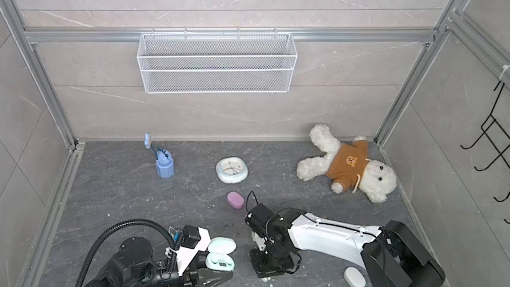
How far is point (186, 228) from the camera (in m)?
0.580
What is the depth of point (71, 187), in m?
1.101
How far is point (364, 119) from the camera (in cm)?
120.6
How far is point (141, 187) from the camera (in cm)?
109.8
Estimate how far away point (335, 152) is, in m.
1.102
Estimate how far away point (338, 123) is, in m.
1.224
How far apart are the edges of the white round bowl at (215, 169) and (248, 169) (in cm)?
11.1
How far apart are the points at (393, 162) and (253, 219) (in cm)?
74.7
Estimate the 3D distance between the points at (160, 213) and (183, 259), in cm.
42.6
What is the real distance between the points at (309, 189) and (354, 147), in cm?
20.1
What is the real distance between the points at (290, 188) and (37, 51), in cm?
91.3
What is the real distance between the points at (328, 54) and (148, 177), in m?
0.709
